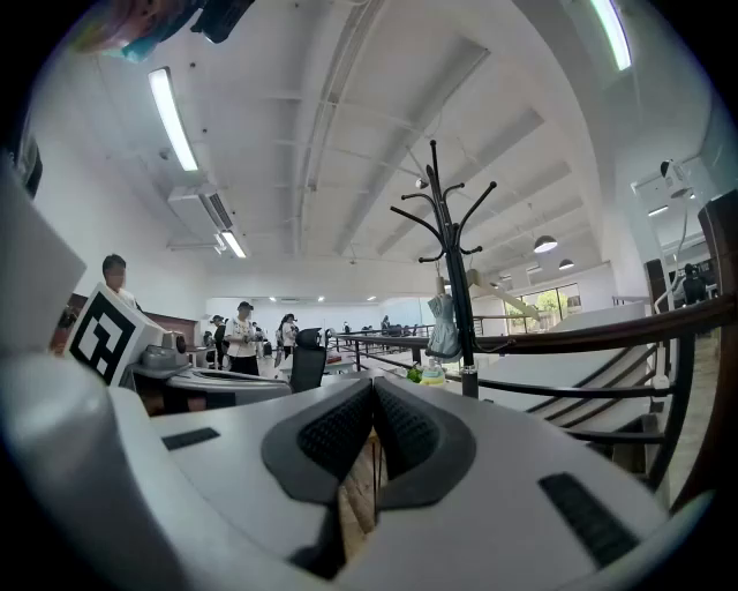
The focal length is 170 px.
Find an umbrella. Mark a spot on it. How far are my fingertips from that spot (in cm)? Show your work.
Where the fingertips would meet: pixel (361, 375), depth ~ 10.7 cm
Umbrella: pixel (443, 327), depth ~ 52.2 cm
Forward = object depth - fingertip depth = 52.2 - 10.7 = 41.5 cm
Right of the fingertips ~ 23.1 cm
Down from the fingertips ~ 5.2 cm
Distance = sqrt(forward**2 + right**2 + down**2) = sqrt(41.5**2 + 23.1**2 + 5.2**2) = 47.8 cm
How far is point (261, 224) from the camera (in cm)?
328.9
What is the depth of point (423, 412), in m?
0.062
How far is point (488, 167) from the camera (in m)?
2.378
